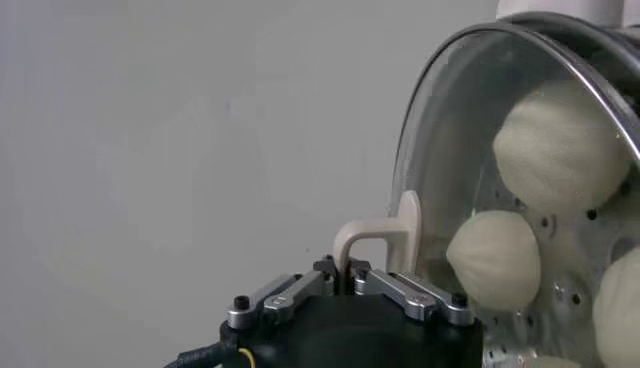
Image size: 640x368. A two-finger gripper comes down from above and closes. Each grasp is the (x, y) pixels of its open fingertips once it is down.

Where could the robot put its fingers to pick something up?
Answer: [[498, 200], [512, 322]]

